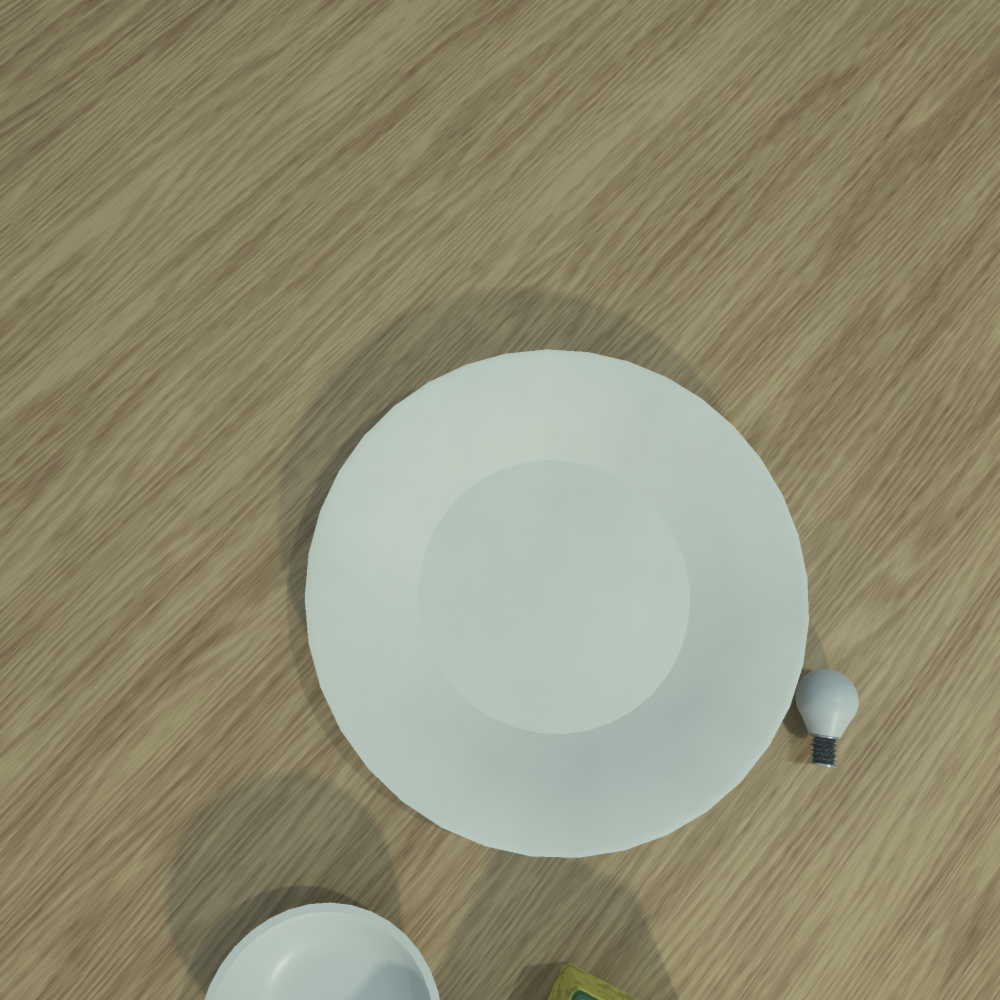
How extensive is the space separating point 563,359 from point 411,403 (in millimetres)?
67

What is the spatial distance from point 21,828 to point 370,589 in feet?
0.532

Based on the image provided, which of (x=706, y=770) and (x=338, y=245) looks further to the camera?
(x=338, y=245)

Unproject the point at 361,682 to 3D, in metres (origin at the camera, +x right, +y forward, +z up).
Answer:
(-0.054, 0.323, -0.072)

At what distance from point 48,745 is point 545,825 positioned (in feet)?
0.652

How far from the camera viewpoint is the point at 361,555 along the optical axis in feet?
1.103

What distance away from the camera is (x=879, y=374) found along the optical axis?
38.4cm

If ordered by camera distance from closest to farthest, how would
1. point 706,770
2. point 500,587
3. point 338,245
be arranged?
point 706,770, point 500,587, point 338,245

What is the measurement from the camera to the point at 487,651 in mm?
342

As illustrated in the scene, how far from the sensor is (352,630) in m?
0.328

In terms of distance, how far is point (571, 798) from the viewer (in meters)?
0.322

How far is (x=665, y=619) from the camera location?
34.9cm

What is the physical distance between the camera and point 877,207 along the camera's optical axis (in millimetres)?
402

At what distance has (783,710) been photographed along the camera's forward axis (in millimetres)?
326

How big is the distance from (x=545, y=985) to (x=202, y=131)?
0.401m

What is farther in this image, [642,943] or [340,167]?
[340,167]

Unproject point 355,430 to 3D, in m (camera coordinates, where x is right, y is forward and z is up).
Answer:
(-0.063, 0.362, 0.031)
